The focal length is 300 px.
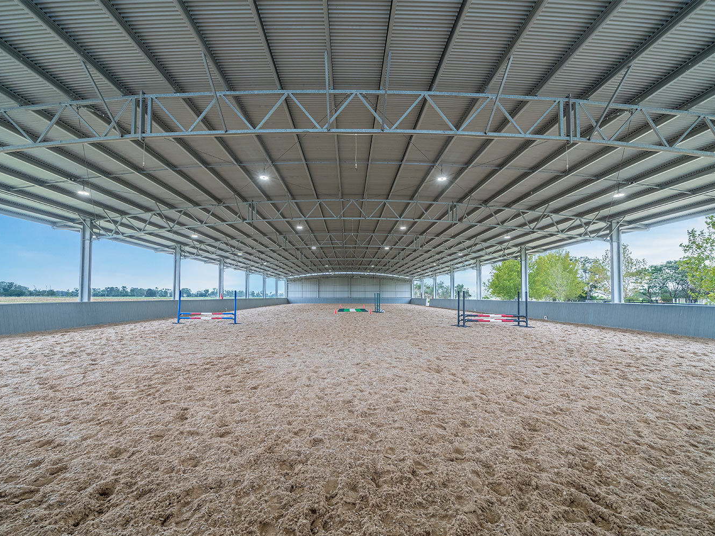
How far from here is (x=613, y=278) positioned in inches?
693

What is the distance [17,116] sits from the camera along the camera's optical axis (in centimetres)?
863

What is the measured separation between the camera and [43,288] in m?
58.0

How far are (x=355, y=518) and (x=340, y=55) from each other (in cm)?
850

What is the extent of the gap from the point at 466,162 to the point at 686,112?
5912 millimetres

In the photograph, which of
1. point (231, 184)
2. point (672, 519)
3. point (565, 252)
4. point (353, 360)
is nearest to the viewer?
point (672, 519)

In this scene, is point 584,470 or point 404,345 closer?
point 584,470

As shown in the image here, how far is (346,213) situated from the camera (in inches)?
833

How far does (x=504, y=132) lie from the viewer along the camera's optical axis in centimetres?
853

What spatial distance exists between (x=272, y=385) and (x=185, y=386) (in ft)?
4.93

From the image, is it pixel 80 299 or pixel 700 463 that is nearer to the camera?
pixel 700 463

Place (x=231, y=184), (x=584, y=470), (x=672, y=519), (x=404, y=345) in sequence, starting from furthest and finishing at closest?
(x=231, y=184)
(x=404, y=345)
(x=584, y=470)
(x=672, y=519)

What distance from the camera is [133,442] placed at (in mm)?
3277

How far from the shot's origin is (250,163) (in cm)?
1203

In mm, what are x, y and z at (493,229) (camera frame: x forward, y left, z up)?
(22990, -10300, 2900)

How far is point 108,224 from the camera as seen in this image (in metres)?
19.7

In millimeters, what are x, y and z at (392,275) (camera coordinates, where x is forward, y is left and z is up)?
(51772, -5923, -1356)

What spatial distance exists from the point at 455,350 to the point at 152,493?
7866 millimetres

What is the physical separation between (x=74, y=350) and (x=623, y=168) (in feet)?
63.6

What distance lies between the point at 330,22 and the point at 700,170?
14806 mm

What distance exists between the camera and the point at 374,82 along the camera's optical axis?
8019mm

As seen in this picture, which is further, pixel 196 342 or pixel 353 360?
pixel 196 342

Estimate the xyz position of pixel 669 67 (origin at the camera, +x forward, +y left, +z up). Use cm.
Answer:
(716, -729, 469)
